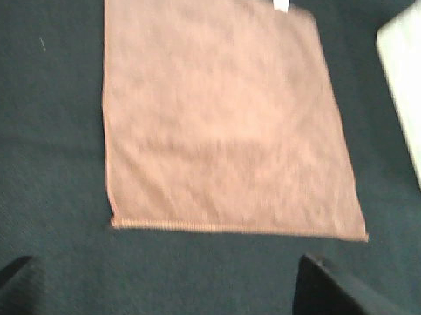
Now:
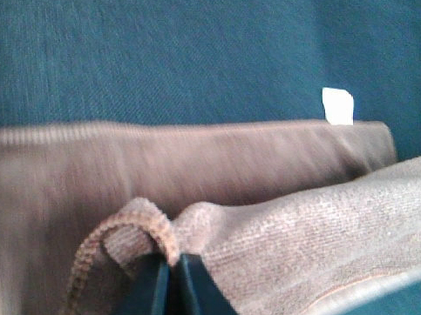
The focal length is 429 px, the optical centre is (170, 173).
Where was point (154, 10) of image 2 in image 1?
out of view
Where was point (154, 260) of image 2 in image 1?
on the gripper
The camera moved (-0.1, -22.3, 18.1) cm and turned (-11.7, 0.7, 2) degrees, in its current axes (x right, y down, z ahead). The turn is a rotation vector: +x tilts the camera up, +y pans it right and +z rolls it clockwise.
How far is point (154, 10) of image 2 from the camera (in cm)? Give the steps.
Same point in image 1: out of view, so can't triangulate
Depth by eye ≈ 24.3 cm
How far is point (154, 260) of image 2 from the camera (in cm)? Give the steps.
Same point in image 1: it moves with the camera, so can't triangulate
Depth by eye ≈ 11.1 cm
